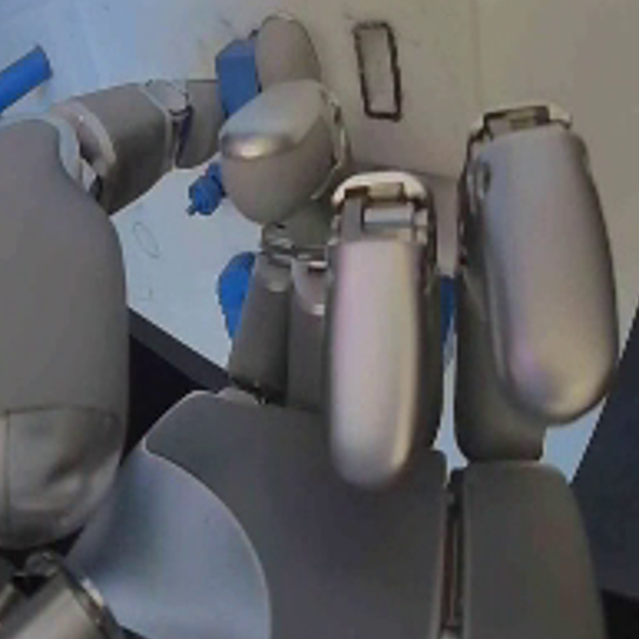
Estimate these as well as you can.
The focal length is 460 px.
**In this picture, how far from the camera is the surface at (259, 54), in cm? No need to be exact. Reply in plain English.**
The surface at (259, 54) sits 11 cm from the camera.

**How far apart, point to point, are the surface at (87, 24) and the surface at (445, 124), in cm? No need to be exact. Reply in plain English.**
The distance from the surface at (87, 24) to the surface at (445, 124) is 16 cm.

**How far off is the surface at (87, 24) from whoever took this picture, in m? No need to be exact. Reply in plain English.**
The surface at (87, 24) sits 0.17 m from the camera.

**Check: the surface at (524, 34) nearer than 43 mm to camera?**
No.

